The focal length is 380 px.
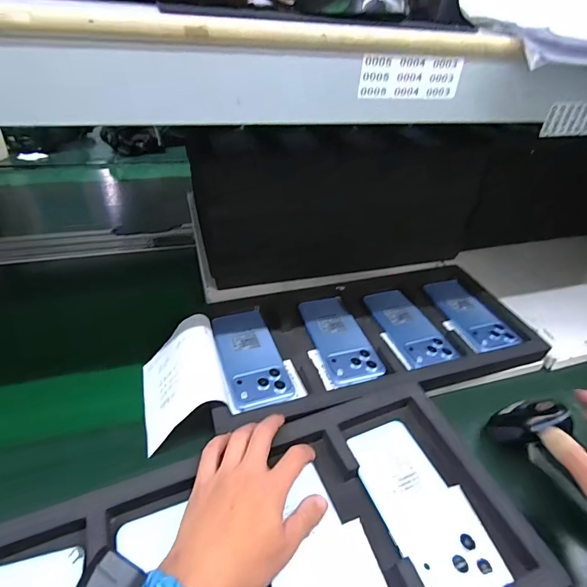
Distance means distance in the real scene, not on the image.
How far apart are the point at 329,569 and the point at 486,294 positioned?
18.60 inches

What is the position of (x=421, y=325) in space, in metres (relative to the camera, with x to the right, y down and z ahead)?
(0.191, 0.048, 0.561)

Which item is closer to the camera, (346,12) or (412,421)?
(346,12)

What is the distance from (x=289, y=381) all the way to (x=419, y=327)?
0.22 metres

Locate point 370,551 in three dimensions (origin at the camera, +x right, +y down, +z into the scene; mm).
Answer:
(68, 226, 329)

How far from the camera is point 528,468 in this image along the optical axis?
1.472 feet

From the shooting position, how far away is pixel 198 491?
318mm

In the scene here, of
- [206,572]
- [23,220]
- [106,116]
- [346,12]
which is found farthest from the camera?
[23,220]

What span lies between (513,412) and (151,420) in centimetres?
42.4

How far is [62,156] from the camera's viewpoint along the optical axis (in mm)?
1073

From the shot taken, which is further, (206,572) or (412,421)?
(412,421)

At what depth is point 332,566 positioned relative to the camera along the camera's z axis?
314 millimetres

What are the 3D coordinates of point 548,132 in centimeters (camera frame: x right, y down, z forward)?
(24.5, -15.5, 36.1)

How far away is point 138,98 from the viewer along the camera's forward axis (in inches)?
11.50

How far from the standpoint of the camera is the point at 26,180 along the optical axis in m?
1.03

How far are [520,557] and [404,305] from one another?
1.121 feet

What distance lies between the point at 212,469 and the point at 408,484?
0.625 feet

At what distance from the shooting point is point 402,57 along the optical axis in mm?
287

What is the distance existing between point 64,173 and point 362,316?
3.166ft

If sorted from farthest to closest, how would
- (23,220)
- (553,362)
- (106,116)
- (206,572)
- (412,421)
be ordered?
(23,220) > (553,362) > (412,421) > (106,116) > (206,572)

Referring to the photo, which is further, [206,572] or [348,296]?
[348,296]

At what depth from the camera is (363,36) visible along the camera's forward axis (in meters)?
0.27

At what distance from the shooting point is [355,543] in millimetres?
330
